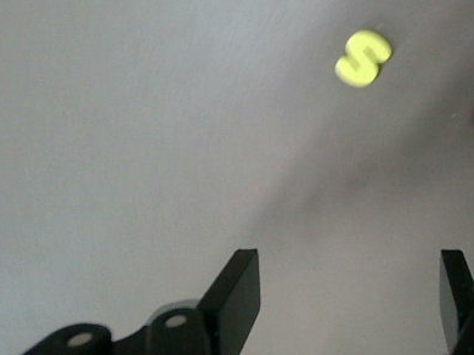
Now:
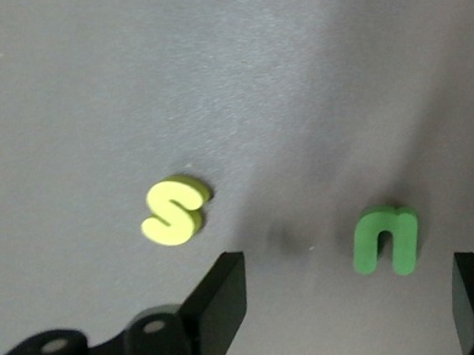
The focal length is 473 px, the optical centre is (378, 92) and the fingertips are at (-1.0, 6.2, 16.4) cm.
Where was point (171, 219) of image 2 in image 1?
[361, 64]
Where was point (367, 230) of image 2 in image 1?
out of view
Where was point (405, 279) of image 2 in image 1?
out of view
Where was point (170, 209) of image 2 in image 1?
[362, 58]
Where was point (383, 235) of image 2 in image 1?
out of view
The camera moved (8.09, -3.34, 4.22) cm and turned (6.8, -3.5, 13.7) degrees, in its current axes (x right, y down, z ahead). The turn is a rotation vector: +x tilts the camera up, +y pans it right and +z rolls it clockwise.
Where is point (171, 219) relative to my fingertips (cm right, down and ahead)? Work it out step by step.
Match in image 1: (361, 64)
Lens distortion: small
Without the rotation = (361, 64) rotated by (-6.8, 3.5, -13.7) degrees = (390, 121)
Parallax in x = 390 - 171 = 219 px
Pixels from centre = 390 - 378 = 12 px
Depth = (focal length * move right - pixels from centre * move ahead) / parallax = (473 * 8.09 - 12 * 4.22) / 219 = (3826.57 - 50.64) / 219 = 3775.93 / 219 = 17.2 cm
Right of the camera = (x - centre x) * depth / focal length = (171 - 378) * 17.2 / 473 = -7.5 cm
Down from the camera = (y - centre y) * depth / focal length = (219 - 92) * 17.2 / 473 = 4.6 cm
Offset = (right, down, depth) - fingertips = (-7.5, 4.6, 17.2) - (-1.0, 6.2, 16.4) = (-6.5, -1.6, 0.8) cm
Would the fingertips close on that exact spot? no
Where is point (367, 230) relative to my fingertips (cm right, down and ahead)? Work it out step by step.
Match in image 1: out of view, so can't triangulate
Depth ≈ 17.3 cm
Right of the camera = (x - centre x) * depth / focal length = (367 - 378) * 17.3 / 473 = -0.4 cm
Down from the camera = (y - centre y) * depth / focal length = (230 - 92) * 17.3 / 473 = 5.0 cm
Offset = (right, down, depth) - fingertips = (-0.4, 5.0, 17.3) - (-1.0, 6.2, 16.4) = (0.6, -1.2, 0.9) cm
Would the fingertips close on that exact spot? maybe
